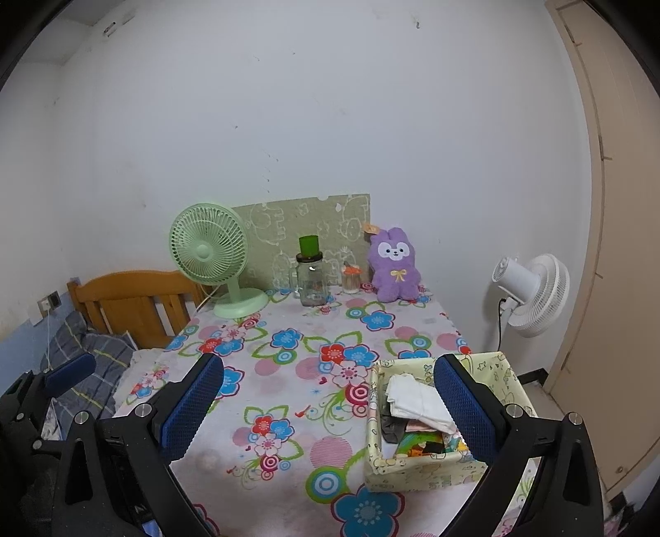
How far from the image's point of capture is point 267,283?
2.718ft

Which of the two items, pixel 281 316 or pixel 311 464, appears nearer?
pixel 311 464

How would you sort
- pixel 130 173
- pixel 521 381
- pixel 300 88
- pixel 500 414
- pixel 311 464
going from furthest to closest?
pixel 521 381, pixel 130 173, pixel 300 88, pixel 311 464, pixel 500 414

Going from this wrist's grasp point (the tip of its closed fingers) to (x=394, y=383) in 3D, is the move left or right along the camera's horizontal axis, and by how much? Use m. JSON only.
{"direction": "right", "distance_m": 0.078}

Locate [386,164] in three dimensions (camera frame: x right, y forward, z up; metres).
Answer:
(0.173, 0.678, 0.349)

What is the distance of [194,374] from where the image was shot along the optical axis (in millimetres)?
87

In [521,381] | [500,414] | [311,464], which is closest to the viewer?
[500,414]

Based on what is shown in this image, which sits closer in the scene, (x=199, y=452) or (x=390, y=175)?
(x=199, y=452)

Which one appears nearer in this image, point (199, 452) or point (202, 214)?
point (199, 452)

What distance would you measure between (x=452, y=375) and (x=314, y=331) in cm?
49.8

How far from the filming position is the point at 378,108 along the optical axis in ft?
2.00

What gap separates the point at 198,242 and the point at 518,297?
3.031 ft

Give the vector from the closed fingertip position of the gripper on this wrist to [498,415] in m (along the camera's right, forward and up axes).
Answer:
(0.055, -0.067, -0.007)

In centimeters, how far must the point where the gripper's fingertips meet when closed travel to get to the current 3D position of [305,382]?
33.1

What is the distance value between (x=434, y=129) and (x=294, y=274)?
0.65m

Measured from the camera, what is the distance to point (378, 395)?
0.29m

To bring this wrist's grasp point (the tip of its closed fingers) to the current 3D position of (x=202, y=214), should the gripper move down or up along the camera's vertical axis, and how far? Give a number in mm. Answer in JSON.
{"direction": "up", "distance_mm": 195}

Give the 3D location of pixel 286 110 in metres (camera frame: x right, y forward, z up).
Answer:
(-0.123, 0.618, 0.509)

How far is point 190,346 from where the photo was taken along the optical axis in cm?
54.6

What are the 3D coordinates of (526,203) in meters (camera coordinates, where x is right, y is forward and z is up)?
(0.729, 0.685, 0.294)

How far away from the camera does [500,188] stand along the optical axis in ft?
2.23

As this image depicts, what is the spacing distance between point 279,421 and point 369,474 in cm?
19.5

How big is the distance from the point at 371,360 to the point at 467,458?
0.982 ft

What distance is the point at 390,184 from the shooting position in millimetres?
701

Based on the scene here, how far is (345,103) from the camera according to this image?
0.61 metres

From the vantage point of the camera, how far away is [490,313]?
85.5 centimetres

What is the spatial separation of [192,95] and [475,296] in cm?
122.3
